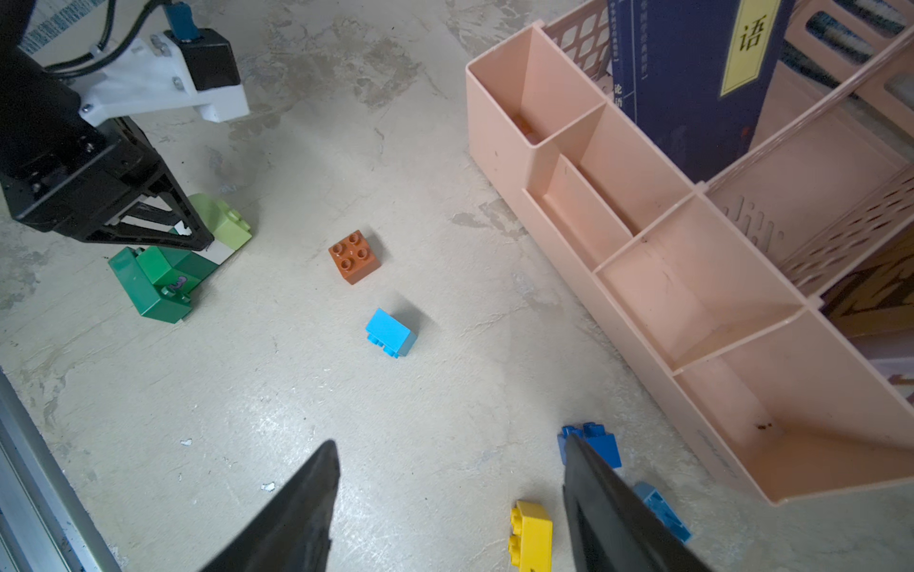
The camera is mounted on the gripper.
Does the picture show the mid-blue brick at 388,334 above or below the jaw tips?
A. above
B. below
A.
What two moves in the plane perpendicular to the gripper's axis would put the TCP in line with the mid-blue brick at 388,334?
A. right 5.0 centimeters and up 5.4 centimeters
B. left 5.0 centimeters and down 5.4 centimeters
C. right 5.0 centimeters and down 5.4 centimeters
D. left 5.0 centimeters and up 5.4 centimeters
B.
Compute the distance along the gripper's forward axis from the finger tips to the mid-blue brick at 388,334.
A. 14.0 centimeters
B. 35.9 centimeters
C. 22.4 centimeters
A.
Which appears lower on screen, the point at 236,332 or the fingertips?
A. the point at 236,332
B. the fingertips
B.
